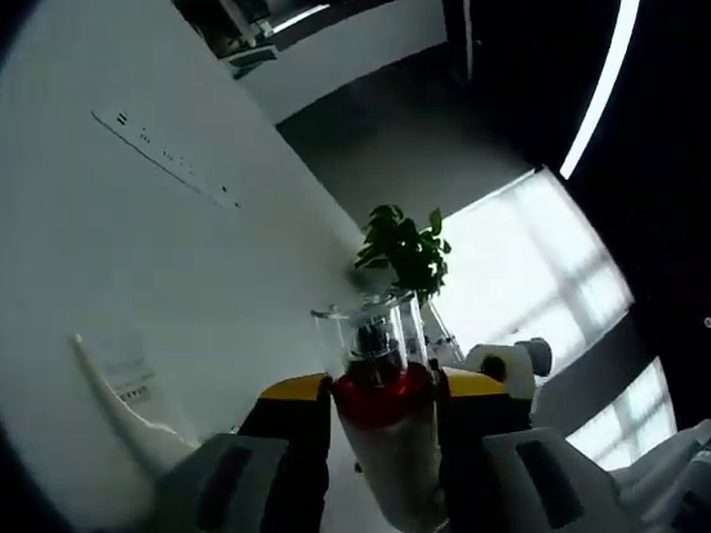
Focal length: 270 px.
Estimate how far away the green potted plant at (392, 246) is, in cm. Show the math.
Actual size ≈ 27.6 cm
Endpoints: (365, 239), (444, 260)
Size in the image = √((444 − 365)² + (260 − 239)²) = 82 px
Depth = focal length × actual size / size in the image = 270 × 27.6 / 82 = 90.9 cm
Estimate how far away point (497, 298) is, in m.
2.316
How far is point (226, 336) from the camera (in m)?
0.226
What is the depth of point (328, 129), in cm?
319.1
